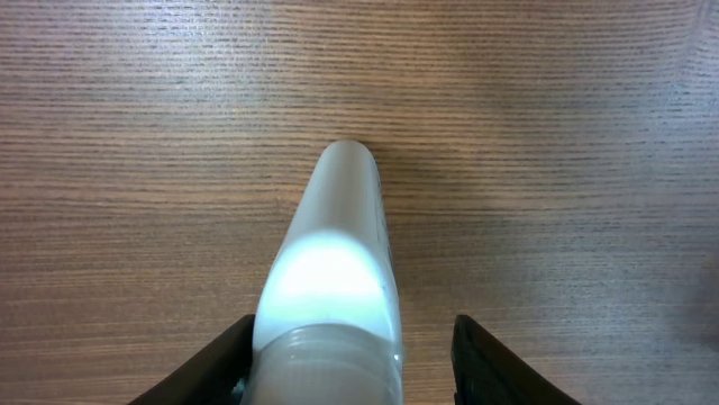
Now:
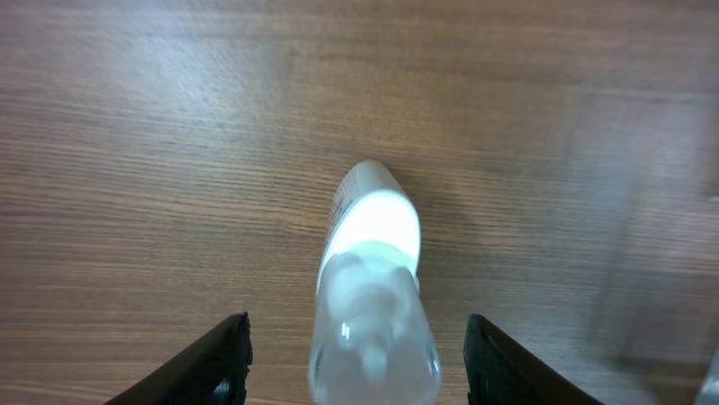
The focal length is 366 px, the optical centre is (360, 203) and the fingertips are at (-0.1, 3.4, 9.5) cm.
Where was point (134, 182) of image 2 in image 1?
[85, 170]
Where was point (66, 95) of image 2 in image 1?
out of view
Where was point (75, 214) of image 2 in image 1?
[25, 216]
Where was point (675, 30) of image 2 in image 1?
out of view
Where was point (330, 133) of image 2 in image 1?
[333, 74]
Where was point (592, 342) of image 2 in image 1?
[695, 320]
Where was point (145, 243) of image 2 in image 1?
[117, 244]
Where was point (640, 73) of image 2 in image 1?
out of view
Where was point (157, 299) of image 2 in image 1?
[147, 307]
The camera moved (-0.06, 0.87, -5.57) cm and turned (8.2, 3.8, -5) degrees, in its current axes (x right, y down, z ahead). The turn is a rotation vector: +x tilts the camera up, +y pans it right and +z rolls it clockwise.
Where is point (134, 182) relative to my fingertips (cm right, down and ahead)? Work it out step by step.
In image 1: (85, 170)
Lens distortion: small
With the camera's turn undone = (85, 170) rotated by (-8.2, -3.8, 5) degrees = (49, 196)
Disparity in x = 49 - 134 = -85 px
Pixels from centre = 49 - 360 = -311 px
Depth = (focal length · move right - pixels from centre · move ahead) / disparity = (366 · (-0.06) - (-311) · (-5.57)) / (-85) = (-21.96 - 1732.27) / (-85) = -1754.23 / (-85) = 20.6 cm
Right of the camera ≈ -12.9 cm
Down from the camera ≈ -1.2 cm
Offset = (right, down, depth) - fingertips = (-12.9, -1.2, 20.6) - (-0.1, 3.4, 9.5) = (-12.8, -4.6, 11.1) cm
Between the fingers? no
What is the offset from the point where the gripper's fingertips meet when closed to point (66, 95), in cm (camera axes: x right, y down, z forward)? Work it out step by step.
In image 1: out of view, so can't triangulate
Estimated depth ≈ 19.5 cm
Right of the camera ≈ -15.9 cm
Down from the camera ≈ -5.9 cm
Offset = (right, down, depth) - fingertips = (-15.9, -5.9, 19.5) - (-0.1, 3.4, 9.5) = (-15.8, -9.3, 10.0) cm
Between the fingers? no
